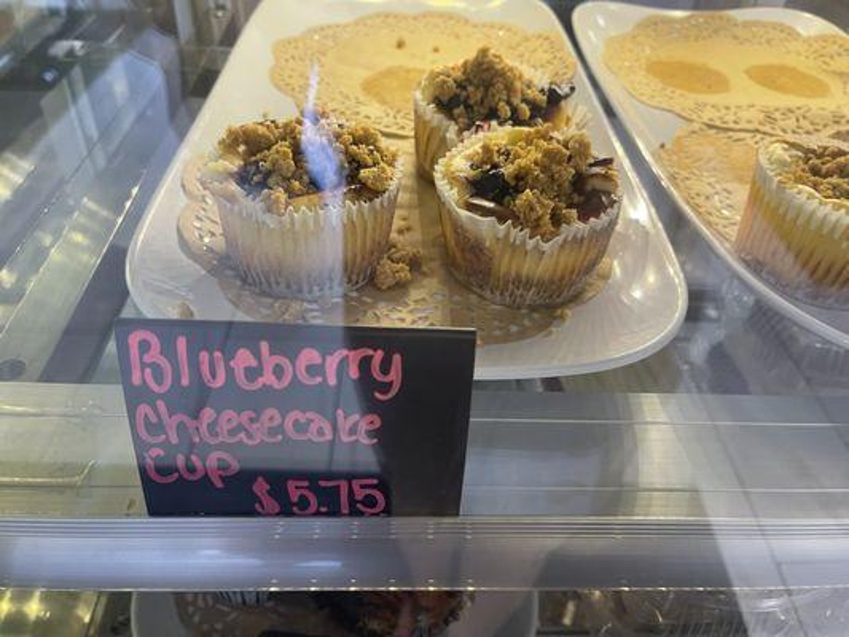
[INFO] less depth (the dessert in background seen at (800, 218) vs the black price sign): black price sign
[INFO] the black price sign estimated length (inches): 4.0
[INFO] the crumble streusel topping seen at (309, 160) measured length (inches): 2.7
[INFO] depth reading for the white paper cupcake liner seen at (305, 241) (inches): 18.3
